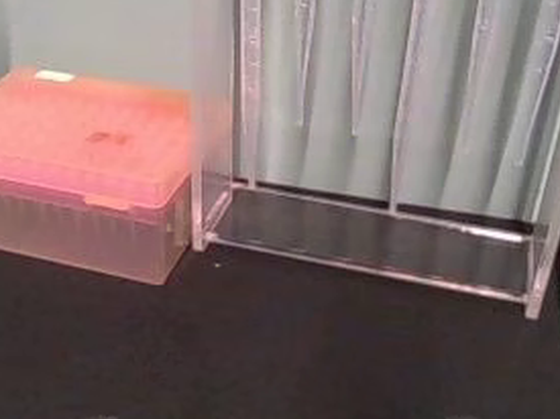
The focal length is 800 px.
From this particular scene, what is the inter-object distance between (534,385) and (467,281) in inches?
2.42

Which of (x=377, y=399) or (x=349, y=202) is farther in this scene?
(x=349, y=202)

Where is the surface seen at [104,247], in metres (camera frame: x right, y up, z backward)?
(-0.076, -0.016, -0.345)

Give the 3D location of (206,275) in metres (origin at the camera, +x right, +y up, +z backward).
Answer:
(-0.033, -0.029, -0.355)

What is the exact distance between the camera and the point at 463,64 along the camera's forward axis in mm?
364

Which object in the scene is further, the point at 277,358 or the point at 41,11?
the point at 41,11

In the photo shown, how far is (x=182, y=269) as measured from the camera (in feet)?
1.177

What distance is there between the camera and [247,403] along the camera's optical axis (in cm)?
29.4

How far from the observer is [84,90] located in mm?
389

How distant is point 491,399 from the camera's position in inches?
11.84

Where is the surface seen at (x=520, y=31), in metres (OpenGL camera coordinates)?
(0.103, 0.077, -0.348)

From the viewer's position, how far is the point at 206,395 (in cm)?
29.6

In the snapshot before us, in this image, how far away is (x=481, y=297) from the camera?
13.75 inches

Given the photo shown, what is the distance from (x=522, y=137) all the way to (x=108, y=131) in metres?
0.189

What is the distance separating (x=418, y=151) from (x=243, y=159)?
0.286 feet

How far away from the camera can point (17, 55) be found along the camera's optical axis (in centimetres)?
42.1

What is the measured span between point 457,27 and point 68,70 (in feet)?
0.657

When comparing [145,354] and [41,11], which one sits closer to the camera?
[145,354]

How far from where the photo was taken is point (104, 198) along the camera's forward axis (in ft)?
1.077

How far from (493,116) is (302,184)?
10.2 cm

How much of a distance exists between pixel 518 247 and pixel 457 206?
0.129ft
